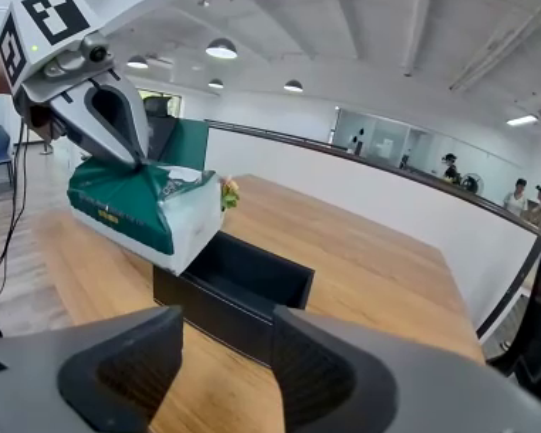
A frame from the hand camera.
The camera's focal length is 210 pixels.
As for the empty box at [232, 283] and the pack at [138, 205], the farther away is the empty box.
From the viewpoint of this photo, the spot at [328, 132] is 5.612 m away.
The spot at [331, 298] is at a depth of 0.431 m.
